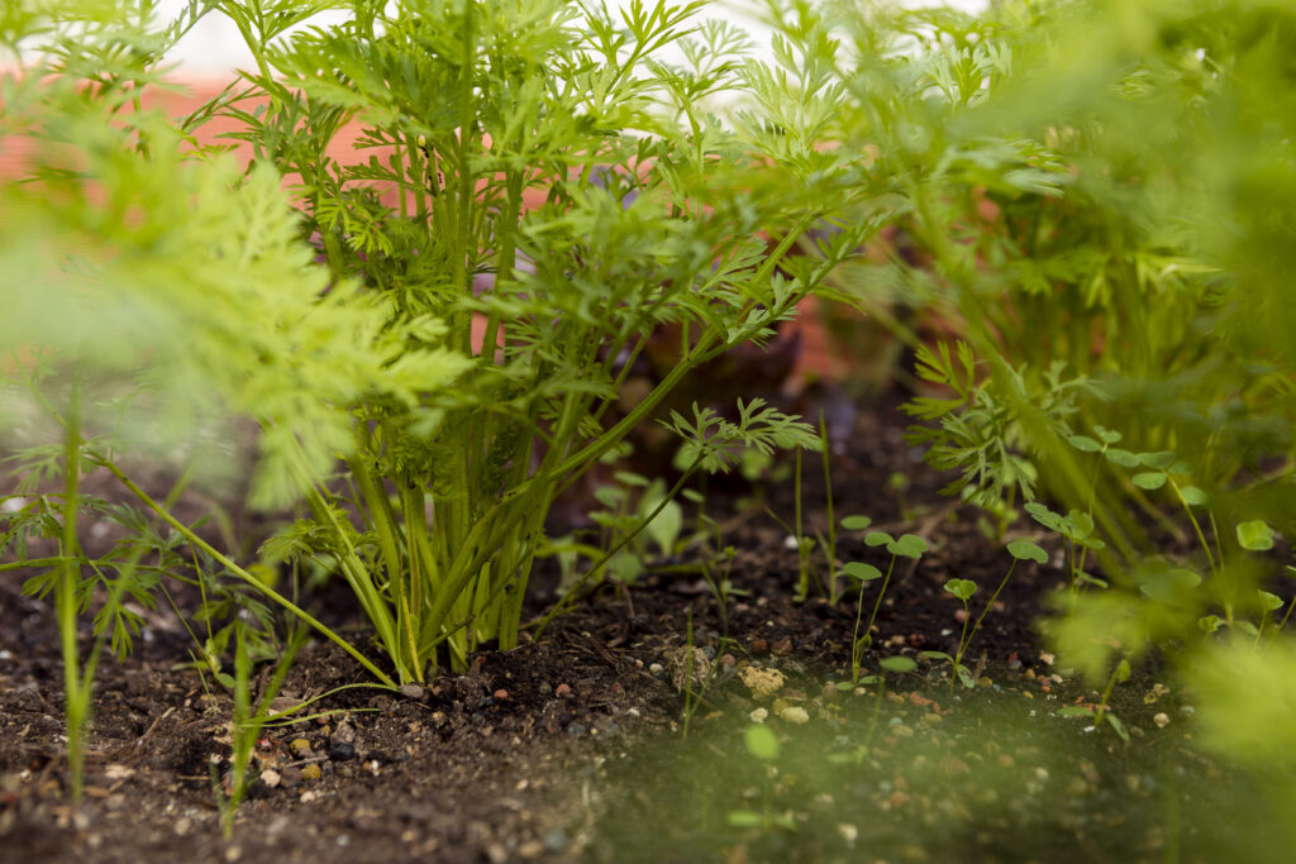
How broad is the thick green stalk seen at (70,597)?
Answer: 0.4 centimeters.
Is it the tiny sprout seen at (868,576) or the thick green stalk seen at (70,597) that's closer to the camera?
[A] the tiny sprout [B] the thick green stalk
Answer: B
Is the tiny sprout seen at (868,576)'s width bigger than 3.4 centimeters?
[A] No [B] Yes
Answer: A
